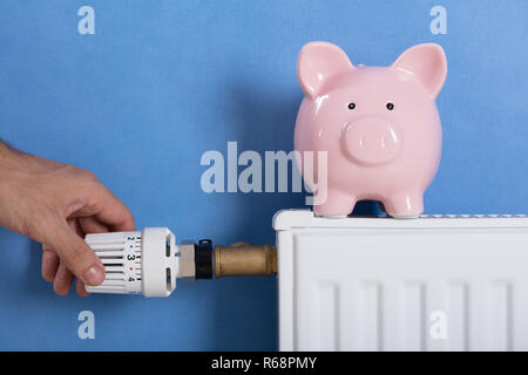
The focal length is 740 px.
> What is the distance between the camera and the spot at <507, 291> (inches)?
23.2 in
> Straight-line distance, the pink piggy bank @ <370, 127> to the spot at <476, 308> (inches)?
6.7 in
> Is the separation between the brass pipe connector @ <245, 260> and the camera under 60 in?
yes
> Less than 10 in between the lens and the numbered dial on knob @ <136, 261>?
no
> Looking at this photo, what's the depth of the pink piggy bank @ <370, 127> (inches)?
21.8 in
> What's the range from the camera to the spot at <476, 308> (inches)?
23.1 in
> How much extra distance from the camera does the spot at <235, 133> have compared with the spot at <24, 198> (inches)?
3.5 in
